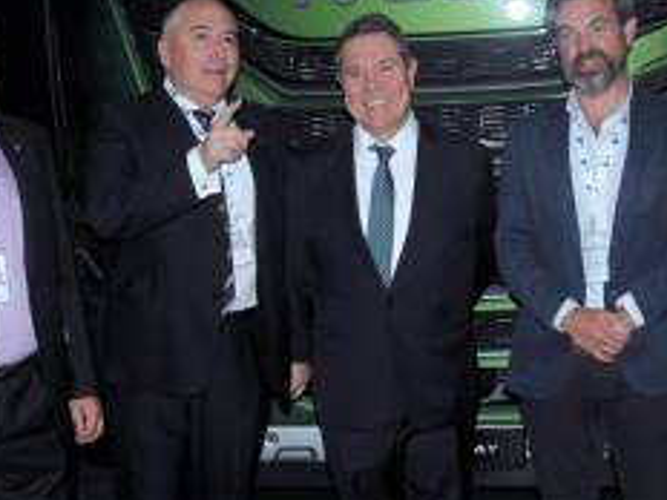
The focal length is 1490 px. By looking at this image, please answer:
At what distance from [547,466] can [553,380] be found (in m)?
0.23

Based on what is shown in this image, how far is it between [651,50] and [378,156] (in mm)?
1121

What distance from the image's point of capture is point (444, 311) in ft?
11.4

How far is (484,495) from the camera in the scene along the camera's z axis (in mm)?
5416

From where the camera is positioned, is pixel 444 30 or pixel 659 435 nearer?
pixel 659 435

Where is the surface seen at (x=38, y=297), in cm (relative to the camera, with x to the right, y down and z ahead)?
(-66, 11, 330)

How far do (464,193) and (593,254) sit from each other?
33cm

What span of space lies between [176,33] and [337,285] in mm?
686

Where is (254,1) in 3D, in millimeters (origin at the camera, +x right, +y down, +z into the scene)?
(-225, -702, 4283)

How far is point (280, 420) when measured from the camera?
4.31m

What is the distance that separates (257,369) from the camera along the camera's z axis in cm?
353

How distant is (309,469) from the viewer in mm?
4320

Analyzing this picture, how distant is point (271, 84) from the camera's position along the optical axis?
4311 mm

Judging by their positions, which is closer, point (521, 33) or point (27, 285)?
point (27, 285)

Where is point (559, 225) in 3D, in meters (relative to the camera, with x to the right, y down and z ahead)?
(0.52, -0.05, 3.46)

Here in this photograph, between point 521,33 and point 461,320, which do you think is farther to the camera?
point 521,33

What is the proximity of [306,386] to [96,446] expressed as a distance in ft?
3.21

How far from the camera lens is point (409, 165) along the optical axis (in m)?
3.51

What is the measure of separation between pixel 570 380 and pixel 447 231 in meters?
0.45

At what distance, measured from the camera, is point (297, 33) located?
427 centimetres

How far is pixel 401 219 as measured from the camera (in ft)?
11.4
